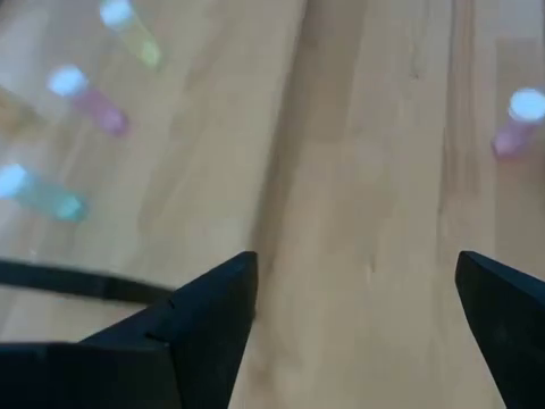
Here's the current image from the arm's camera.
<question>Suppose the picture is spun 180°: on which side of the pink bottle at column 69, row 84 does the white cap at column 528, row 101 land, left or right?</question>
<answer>Left</answer>
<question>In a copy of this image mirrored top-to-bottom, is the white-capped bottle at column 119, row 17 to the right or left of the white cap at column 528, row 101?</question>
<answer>Left</answer>
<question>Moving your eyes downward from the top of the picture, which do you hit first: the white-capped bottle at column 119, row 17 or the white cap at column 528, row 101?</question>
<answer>The white-capped bottle</answer>
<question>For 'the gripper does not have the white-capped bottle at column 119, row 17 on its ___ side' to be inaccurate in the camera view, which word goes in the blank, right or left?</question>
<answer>Left</answer>
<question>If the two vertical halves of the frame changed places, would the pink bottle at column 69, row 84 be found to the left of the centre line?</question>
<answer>No</answer>
